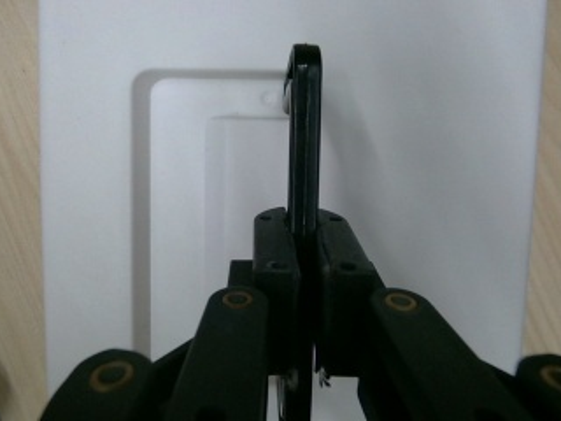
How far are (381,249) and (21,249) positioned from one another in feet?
0.652

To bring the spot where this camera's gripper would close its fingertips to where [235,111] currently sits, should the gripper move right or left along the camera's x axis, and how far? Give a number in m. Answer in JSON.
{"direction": "left", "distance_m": 0.027}

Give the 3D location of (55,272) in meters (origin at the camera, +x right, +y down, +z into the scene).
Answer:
(-0.124, 0.034, 0.202)

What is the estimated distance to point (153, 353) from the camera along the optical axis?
0.208 m

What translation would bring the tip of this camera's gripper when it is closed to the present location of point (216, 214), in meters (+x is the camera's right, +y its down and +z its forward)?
(-0.036, -0.004, 0.088)

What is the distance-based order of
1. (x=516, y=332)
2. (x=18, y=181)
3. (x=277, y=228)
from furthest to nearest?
(x=516, y=332) > (x=18, y=181) > (x=277, y=228)

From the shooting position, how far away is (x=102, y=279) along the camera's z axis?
204 mm

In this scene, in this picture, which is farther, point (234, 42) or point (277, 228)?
point (234, 42)

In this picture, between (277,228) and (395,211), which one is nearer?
(277,228)

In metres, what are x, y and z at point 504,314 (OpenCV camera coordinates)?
(0.129, 0.060, 0.227)

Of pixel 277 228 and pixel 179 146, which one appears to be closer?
pixel 277 228

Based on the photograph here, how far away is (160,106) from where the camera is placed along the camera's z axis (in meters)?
0.202

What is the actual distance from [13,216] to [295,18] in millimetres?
187

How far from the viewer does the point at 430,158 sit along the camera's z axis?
8.57 inches

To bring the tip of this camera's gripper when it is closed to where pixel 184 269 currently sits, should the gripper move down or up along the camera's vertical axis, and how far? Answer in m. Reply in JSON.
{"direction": "down", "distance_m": 0.026}

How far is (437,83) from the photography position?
215mm

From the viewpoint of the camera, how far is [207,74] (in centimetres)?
20.4

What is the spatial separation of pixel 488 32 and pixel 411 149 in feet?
0.254

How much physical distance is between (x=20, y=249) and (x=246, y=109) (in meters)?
0.145

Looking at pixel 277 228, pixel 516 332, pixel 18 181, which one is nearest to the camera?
pixel 277 228

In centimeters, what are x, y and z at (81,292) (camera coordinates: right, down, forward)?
(-11.0, 4.5, 20.4)

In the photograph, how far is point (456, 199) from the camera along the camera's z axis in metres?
0.220

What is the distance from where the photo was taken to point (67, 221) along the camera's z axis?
201mm

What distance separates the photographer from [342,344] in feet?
0.260

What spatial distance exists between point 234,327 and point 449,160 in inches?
7.51

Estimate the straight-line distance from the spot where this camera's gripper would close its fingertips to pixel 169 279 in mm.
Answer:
118

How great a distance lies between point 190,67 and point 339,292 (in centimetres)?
16.7
